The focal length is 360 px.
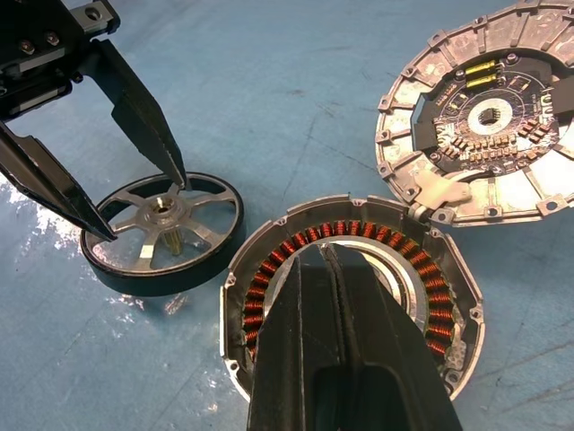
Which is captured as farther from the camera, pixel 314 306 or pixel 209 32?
pixel 209 32

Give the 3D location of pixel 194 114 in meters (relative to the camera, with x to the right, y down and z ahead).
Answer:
(-0.073, -0.085, 0.294)

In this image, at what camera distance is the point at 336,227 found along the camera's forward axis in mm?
158

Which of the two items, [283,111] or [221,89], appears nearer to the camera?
[283,111]

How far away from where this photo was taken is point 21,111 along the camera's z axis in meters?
0.157

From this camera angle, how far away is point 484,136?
5.56 inches

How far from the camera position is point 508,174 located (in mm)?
130

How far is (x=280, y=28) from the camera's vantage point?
0.355 meters

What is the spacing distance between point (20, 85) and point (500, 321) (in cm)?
22.2

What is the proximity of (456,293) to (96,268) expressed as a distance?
159mm

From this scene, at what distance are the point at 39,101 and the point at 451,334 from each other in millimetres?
195

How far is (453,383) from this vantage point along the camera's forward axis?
0.369ft

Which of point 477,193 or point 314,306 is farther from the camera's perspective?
point 477,193

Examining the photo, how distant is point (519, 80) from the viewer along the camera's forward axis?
0.138 meters

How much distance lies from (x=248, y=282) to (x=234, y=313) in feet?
0.051

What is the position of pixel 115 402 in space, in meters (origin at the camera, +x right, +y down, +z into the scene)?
(-0.076, 0.084, 0.162)

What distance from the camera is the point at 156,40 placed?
0.419 meters

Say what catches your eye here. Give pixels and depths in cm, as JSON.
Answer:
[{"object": "housing", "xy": [456, 356], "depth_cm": 11.8}, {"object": "lid", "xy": [488, 134], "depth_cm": 14.0}]
